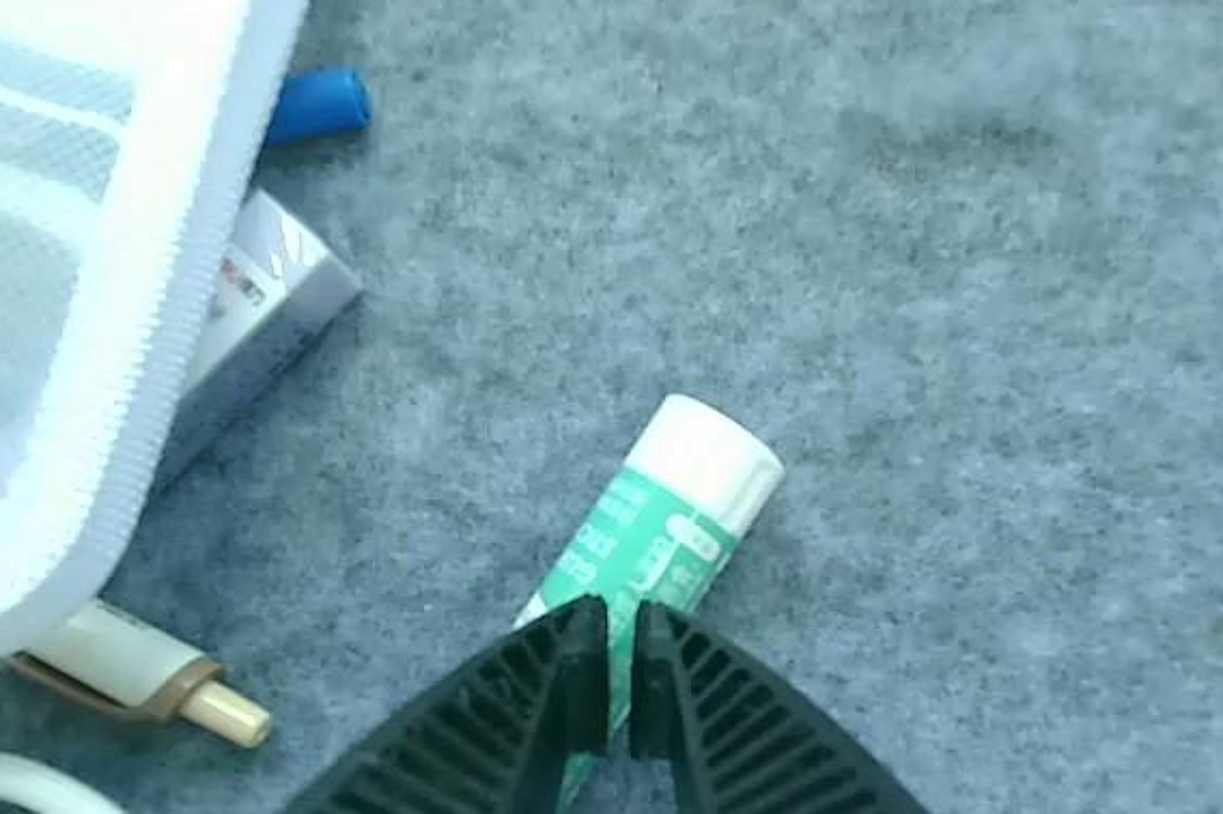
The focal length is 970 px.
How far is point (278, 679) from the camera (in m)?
0.142
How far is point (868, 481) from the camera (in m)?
0.145
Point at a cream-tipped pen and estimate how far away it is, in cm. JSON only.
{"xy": [143, 685], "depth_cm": 13.2}
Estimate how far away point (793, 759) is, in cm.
9.6
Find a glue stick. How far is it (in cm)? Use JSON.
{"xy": [681, 507], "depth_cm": 12.6}
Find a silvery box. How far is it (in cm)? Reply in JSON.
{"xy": [263, 311], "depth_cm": 13.9}
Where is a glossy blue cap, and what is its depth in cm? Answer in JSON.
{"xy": [315, 104], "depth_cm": 15.2}
